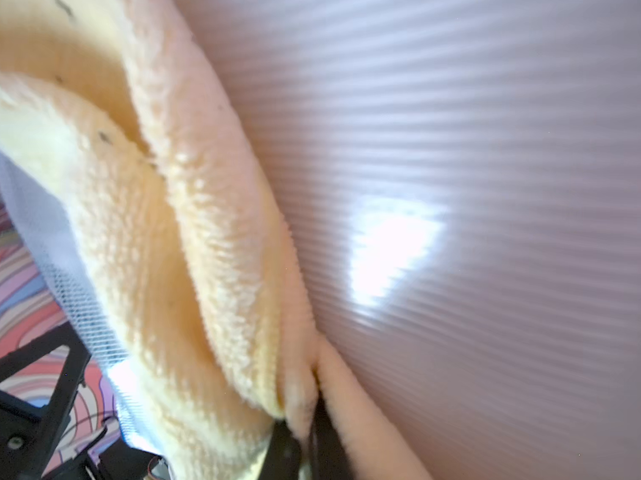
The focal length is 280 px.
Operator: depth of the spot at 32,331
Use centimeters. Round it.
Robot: 52 centimeters
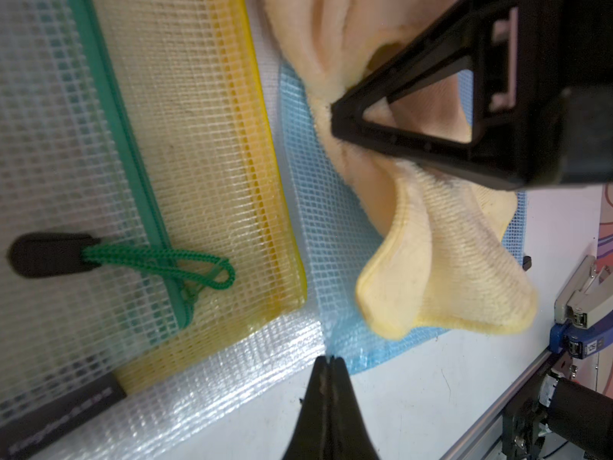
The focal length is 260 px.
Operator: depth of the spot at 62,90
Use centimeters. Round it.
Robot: 8 centimeters
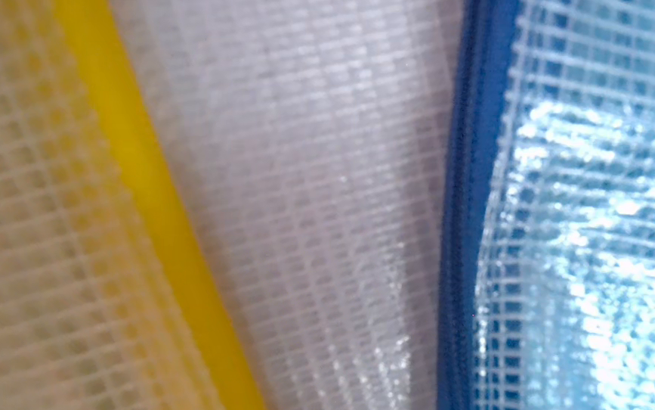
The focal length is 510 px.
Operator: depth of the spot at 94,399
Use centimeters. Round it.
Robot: 7 centimeters
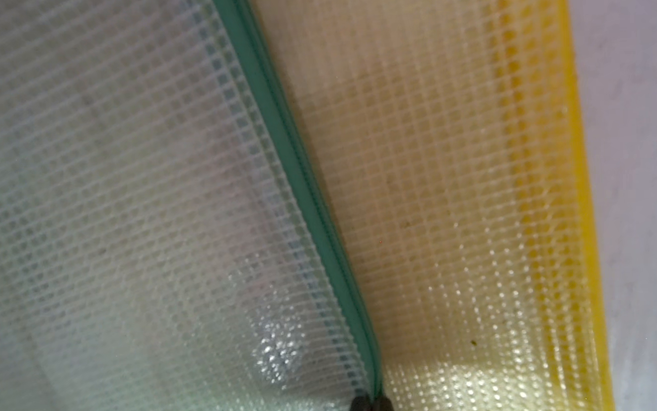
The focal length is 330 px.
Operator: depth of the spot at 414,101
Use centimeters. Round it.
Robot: 7 centimeters
